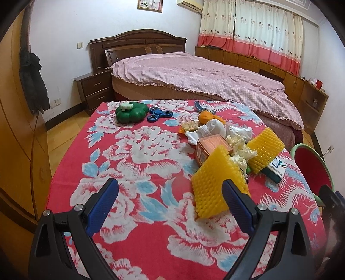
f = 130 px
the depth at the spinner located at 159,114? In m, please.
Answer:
0.353 meters.
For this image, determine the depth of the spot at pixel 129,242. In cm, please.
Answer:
13.0 centimeters.
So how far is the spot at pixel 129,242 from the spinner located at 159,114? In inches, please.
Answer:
12.0 inches.
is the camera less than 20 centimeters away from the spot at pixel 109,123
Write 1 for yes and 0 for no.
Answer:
0
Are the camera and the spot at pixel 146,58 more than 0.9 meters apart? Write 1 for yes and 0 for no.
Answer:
1
